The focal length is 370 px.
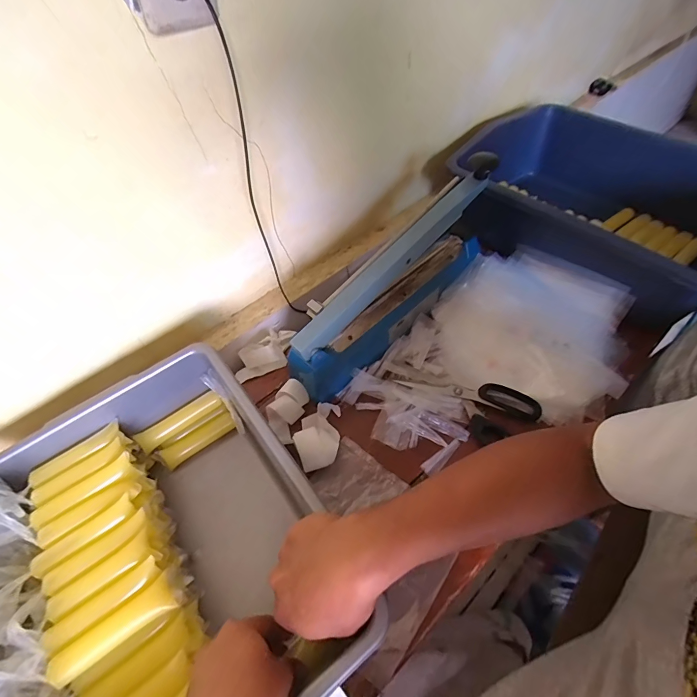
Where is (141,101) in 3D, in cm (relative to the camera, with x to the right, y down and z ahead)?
(-21.7, -25.8, 38.6)

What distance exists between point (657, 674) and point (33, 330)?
0.777 metres

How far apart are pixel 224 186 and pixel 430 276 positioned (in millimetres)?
337

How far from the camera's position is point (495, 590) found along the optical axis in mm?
623

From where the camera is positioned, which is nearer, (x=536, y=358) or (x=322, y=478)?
(x=322, y=478)

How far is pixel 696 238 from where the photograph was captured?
0.691m

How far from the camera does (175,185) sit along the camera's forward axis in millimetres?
466

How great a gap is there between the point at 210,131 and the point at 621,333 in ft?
2.238

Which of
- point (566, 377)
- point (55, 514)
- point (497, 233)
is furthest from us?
point (497, 233)

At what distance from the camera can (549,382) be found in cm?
53.7

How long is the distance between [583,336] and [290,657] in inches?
23.14

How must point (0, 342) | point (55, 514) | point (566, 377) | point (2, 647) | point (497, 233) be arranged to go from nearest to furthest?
point (2, 647) → point (55, 514) → point (0, 342) → point (566, 377) → point (497, 233)

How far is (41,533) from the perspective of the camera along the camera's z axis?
39.6 cm

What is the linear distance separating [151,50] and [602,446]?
22.15 inches

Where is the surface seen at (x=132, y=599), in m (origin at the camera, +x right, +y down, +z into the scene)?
(-0.212, 0.247, 0.362)

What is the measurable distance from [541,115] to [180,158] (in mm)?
722

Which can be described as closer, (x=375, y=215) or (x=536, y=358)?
(x=536, y=358)

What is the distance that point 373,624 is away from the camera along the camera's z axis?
30.0cm

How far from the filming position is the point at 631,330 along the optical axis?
1.980ft

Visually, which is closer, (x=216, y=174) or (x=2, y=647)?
(x=2, y=647)

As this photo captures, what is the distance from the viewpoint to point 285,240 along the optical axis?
2.005 ft

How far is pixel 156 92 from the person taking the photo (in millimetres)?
387

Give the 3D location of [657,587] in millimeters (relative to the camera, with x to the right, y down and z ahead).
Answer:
(343, 265, 409)
